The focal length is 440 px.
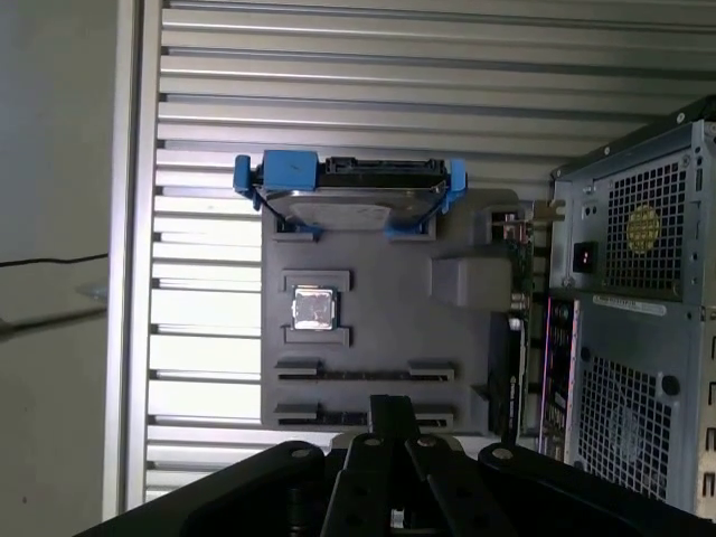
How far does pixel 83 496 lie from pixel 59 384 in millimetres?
313

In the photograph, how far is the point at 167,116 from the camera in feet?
1.24

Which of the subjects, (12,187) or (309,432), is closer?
(309,432)

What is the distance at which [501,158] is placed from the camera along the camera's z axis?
1.240 feet

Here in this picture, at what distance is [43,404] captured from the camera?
1.19m

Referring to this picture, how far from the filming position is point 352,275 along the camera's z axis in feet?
1.22

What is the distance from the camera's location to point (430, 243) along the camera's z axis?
0.37 metres

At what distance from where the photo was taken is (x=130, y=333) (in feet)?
1.25

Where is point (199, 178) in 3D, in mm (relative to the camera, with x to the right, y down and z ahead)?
(-136, -81, 377)

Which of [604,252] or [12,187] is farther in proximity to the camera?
[12,187]

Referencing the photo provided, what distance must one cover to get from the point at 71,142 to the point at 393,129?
117.0 centimetres

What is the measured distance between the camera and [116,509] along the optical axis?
1.241 feet

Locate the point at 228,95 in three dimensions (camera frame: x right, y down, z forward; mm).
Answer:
(-111, -152, 376)

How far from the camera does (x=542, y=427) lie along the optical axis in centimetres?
36.9

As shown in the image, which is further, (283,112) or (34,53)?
(34,53)

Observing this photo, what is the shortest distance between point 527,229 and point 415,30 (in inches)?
8.12

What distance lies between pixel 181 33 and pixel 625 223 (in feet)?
1.25

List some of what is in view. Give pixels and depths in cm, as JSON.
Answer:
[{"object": "ram", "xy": [365, 375], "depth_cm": 36.6}]
